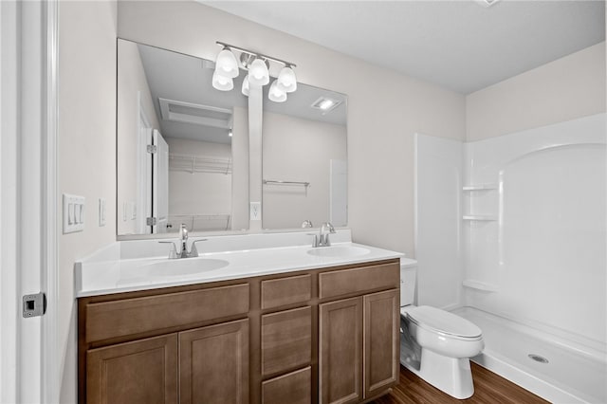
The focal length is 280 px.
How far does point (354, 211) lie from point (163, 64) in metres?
1.61

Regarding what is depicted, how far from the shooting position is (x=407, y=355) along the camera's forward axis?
2090 millimetres

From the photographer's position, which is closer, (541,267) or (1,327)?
(1,327)

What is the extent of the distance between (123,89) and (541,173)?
320cm

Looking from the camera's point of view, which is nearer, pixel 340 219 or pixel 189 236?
pixel 189 236

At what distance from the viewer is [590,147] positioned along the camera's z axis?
217 centimetres

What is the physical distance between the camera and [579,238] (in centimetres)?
222

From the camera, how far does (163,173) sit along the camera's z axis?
164cm

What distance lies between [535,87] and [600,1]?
2.91 feet

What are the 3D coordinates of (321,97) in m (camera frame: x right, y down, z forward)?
(0.13, -0.79, 2.11)

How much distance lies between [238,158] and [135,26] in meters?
0.90

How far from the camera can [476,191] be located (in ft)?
9.46

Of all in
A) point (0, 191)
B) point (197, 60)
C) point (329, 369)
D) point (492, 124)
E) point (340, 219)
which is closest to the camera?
point (0, 191)

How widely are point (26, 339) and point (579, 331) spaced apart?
3253 millimetres

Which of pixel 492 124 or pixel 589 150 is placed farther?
pixel 492 124

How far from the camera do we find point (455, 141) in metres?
2.90

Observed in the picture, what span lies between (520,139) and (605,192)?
724 mm

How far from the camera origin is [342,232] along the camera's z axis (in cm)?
215

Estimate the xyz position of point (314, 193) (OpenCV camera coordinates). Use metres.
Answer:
(0.08, -0.06, 2.08)

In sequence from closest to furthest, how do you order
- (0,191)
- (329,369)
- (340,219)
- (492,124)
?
(0,191)
(329,369)
(340,219)
(492,124)

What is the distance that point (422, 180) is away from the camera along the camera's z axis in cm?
263

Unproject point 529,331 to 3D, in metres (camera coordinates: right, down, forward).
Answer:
(1.96, 1.12, 2.43)

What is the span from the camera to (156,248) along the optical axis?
156 cm
